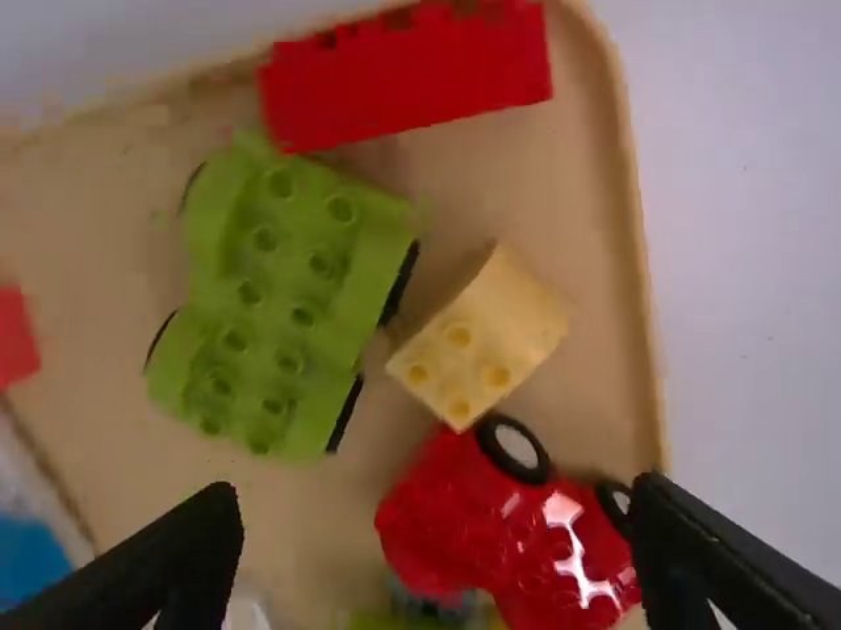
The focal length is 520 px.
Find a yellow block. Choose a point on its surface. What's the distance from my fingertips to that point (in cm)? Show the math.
Where the fingertips would meet: at (434, 506), depth ~ 9.5 cm
Yellow block: at (480, 339), depth ~ 14.2 cm
Ahead = object depth - fingertip depth = 14.2 - 9.5 = 4.7 cm
Right of the fingertips ~ 1.3 cm
Down from the fingertips ~ -2.9 cm
Total distance = sqrt(ahead**2 + right**2 + down**2) = sqrt(4.7**2 + 1.3**2 + (-2.9)**2) = 5.7 cm
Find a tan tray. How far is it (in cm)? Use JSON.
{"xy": [637, 263], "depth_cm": 15.0}
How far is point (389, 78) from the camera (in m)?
0.108
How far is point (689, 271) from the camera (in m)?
0.152
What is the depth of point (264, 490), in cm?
19.7
